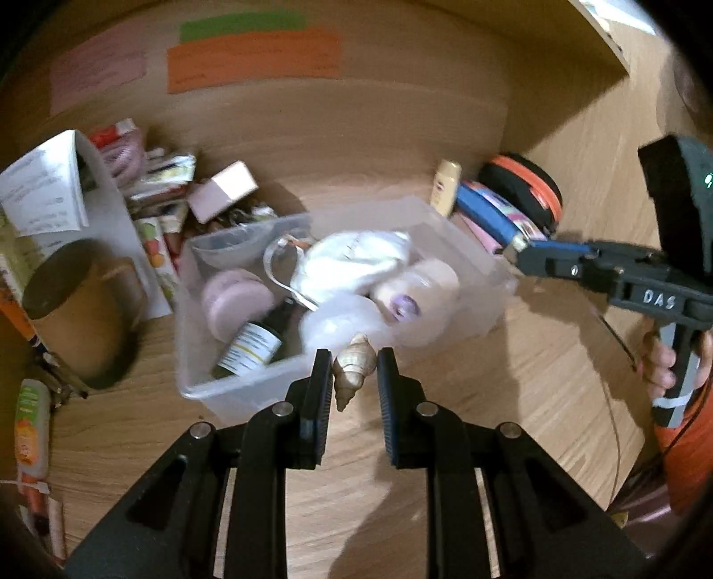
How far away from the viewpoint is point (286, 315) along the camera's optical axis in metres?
0.221

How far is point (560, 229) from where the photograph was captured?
0.347 metres

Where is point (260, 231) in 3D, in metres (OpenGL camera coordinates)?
(-0.091, 0.055, -0.249)

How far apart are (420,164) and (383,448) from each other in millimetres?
392

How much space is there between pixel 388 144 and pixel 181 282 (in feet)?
1.055

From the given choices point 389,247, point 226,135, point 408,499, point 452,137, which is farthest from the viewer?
point 452,137

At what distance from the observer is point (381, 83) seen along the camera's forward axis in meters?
0.285

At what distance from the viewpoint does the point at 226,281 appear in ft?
0.641

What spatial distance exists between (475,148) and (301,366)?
1.499 ft

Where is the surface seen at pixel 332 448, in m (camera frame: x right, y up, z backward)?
(-0.017, -0.115, -0.173)

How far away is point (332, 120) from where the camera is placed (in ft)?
0.989

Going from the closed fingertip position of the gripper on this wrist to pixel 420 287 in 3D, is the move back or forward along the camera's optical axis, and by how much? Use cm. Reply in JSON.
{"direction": "forward", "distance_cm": 7.5}

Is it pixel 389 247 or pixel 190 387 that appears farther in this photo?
pixel 389 247

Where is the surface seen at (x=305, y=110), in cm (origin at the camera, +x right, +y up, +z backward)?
(-6.1, 21.8, -28.0)

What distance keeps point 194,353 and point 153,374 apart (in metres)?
0.099

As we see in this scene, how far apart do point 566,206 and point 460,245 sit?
0.836ft

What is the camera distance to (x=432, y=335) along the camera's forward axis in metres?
0.200

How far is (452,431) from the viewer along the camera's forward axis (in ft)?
0.213

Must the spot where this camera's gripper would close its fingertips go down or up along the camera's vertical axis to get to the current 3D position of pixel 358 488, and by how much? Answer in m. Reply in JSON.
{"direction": "down", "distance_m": 0.102}

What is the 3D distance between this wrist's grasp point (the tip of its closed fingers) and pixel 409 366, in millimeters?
115

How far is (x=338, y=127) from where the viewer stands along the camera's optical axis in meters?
0.311

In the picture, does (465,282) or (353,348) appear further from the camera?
(465,282)

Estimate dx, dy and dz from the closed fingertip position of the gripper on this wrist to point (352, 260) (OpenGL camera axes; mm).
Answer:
(-3, 57, -82)

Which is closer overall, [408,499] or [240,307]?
[408,499]

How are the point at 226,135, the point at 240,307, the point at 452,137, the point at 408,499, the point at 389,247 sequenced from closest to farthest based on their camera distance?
1. the point at 408,499
2. the point at 240,307
3. the point at 389,247
4. the point at 226,135
5. the point at 452,137

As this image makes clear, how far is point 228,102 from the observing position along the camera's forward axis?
0.769ft

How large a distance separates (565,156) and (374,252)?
1.185 feet
